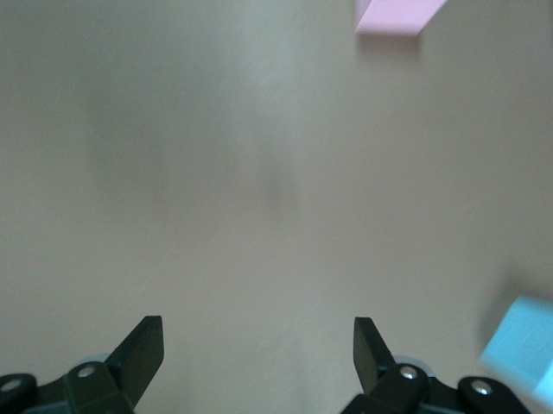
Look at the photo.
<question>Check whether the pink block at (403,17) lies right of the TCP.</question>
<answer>yes</answer>
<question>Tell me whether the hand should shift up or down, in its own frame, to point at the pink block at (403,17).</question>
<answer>up</answer>
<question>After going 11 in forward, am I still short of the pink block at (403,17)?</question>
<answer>no</answer>
